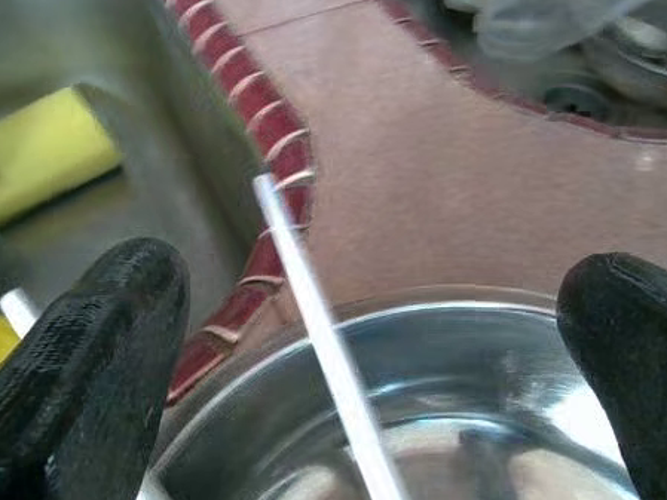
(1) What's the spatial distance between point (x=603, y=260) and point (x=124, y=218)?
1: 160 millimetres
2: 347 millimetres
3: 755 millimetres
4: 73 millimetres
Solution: 2: 347 millimetres
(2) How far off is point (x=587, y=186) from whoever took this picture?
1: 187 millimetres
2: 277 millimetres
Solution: 1: 187 millimetres
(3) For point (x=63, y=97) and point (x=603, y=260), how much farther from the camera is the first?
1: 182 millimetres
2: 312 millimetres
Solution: 2: 312 millimetres
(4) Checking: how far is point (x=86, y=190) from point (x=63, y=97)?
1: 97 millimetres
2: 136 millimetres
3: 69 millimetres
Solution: 3: 69 millimetres
